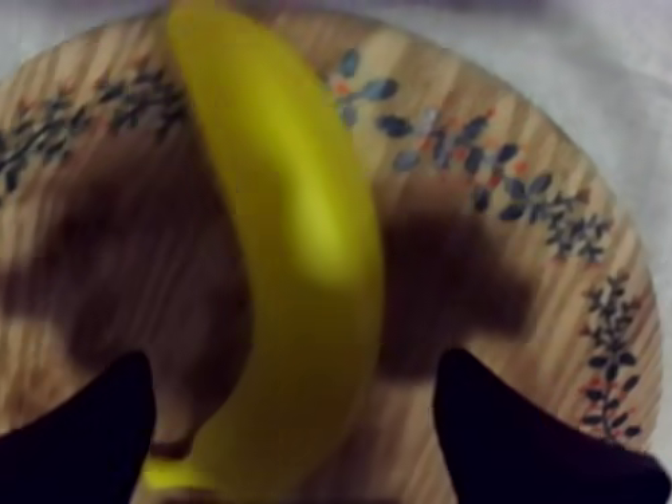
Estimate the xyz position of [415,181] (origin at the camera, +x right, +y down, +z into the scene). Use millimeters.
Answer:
(21, -18, 135)

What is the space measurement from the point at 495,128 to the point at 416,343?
6.7cm

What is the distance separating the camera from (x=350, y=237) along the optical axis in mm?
106

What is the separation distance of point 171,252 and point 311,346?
0.180 feet

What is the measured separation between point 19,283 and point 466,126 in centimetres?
13.9

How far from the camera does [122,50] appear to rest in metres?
0.119

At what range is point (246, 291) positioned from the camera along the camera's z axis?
0.148 metres

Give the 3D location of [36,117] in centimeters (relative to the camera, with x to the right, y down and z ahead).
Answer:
(-8.2, -3.7, 12.3)

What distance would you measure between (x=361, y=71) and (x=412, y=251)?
50mm

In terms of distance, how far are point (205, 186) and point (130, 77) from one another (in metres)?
0.036

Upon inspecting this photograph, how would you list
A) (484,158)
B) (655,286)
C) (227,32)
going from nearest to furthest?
(227,32) < (484,158) < (655,286)

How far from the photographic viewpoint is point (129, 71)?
0.398 feet

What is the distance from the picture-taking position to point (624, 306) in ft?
0.480

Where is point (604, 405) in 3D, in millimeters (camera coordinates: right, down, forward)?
(94, 53, 159)

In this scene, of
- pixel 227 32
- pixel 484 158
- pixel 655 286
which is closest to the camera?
pixel 227 32

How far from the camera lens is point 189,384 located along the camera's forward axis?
0.517 ft

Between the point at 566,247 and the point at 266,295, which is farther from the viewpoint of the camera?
the point at 566,247

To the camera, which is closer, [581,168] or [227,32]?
[227,32]

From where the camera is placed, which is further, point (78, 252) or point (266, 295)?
point (78, 252)

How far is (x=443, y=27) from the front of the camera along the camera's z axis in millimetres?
131

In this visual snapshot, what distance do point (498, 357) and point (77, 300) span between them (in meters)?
0.131

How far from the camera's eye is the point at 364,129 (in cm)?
13.0

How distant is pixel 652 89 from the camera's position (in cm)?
13.9
